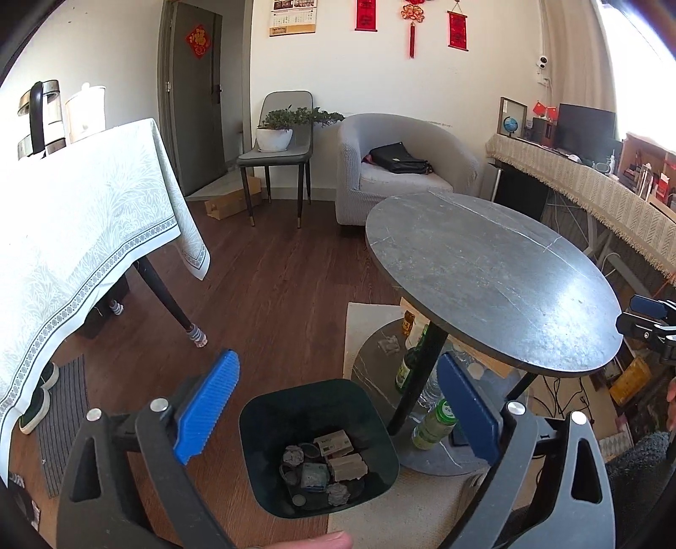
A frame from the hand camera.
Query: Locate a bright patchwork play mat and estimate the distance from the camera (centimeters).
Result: Not in frame
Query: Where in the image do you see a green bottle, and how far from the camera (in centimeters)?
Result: <435, 424>, 37 centimeters
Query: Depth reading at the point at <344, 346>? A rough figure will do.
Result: 84 centimeters
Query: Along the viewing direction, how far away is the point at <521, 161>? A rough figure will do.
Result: 112 centimeters
